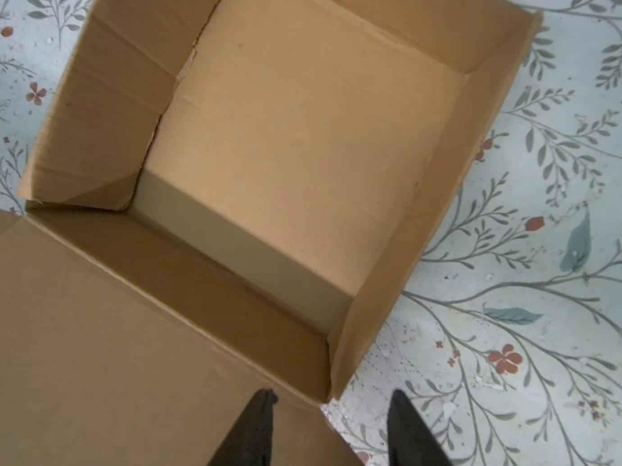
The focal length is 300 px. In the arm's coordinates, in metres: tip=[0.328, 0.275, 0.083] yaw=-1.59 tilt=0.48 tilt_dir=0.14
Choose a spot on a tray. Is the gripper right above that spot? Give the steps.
Tray: at (302, 149)
Going straight down, the gripper lands at: (336, 341)
Offset right in the image: about -0.019 m
Offset up in the image: about 0.094 m
Image right, in the arm's axes = (cos(yaw), sin(yaw)) = (cos(-1.59), sin(-1.59)) = (-0.019, -1.000)
Image up, in the arm's axes = (-sin(yaw), cos(yaw)) = (1.000, -0.019)
Move = offset right * image right + offset up * image up = -0.019 * (-0.019, -1.000) + 0.094 * (1.000, -0.019) = (0.094, 0.017) m
Target = tip + move = (0.328, 0.275) + (0.094, 0.017) = (0.422, 0.292) m
Length of the move = sqrt(0.094^2 + 0.017^2) = 0.096 m
Lined up (within 0.02 m)? 0.096 >= 0.02, so no
